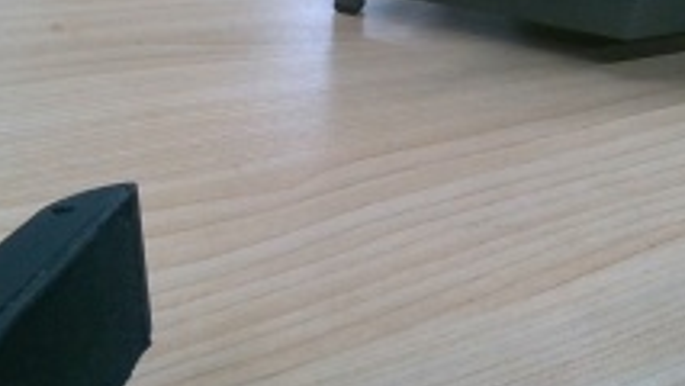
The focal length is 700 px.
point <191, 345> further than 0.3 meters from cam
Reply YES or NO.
NO
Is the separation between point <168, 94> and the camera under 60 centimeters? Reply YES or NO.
YES
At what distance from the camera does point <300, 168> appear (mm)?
232 millimeters.
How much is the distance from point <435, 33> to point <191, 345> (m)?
Around 0.209 meters.
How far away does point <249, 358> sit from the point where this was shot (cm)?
16.8 centimeters or so.
